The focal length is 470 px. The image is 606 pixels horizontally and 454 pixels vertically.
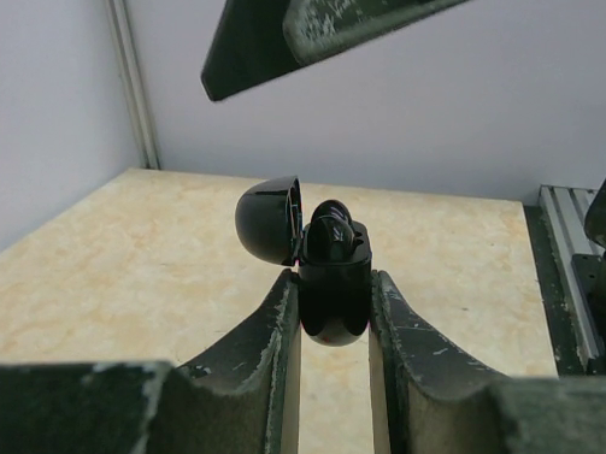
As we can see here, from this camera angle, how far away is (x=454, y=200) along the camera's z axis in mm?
732

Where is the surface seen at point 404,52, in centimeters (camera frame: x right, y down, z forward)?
(15.7, -27.1, 71.6)

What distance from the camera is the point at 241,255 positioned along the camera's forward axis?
0.628m

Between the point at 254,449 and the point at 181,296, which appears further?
the point at 181,296

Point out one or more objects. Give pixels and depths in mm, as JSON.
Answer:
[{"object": "small black charging case", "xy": [335, 282], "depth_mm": 121}, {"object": "dark rounded earbud", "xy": [331, 229], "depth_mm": 124}]

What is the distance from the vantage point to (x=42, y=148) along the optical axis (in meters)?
0.728

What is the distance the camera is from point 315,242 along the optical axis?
12.5 centimetres

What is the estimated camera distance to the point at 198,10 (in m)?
0.785

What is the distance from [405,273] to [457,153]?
0.297m

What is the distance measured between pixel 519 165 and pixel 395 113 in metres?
0.221

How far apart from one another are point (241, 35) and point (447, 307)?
0.403m

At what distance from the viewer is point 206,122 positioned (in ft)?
2.900

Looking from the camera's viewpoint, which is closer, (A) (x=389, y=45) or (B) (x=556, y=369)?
(B) (x=556, y=369)

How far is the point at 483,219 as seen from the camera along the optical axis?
0.674 metres

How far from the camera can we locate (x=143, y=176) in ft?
2.864

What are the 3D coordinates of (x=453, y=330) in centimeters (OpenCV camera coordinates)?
(15.7, 10.8, 48.3)

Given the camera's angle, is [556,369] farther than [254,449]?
Yes

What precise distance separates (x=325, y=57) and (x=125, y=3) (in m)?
0.808
